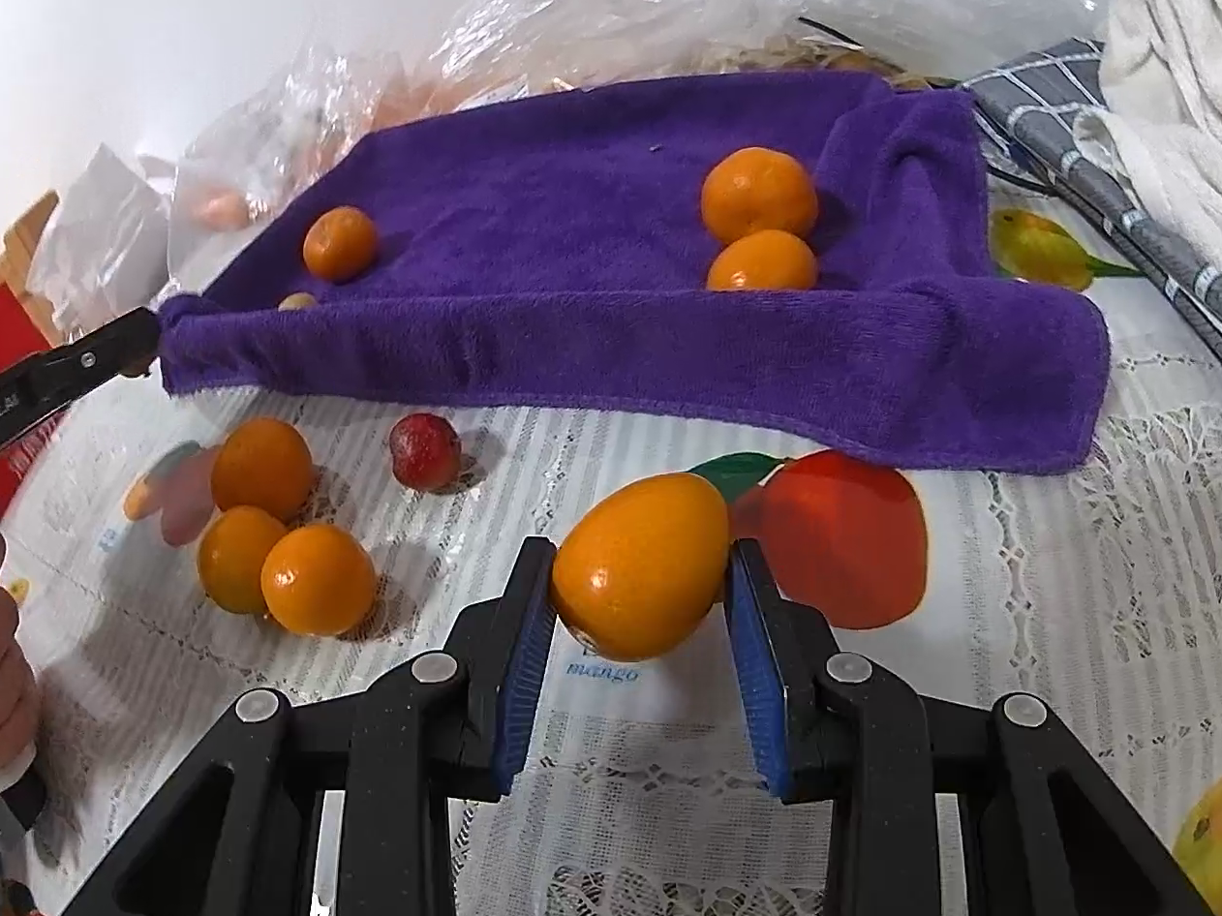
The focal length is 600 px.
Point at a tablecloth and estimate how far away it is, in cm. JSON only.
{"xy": [1115, 520], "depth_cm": 12.0}
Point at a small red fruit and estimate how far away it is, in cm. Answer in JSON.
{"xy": [424, 452], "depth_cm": 16.6}
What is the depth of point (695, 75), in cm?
29.9
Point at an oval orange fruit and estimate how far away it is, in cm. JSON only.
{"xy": [642, 565], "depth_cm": 10.2}
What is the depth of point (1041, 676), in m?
0.102
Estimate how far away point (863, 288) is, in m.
0.193
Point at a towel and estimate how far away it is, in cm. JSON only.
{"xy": [592, 229], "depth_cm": 25.6}
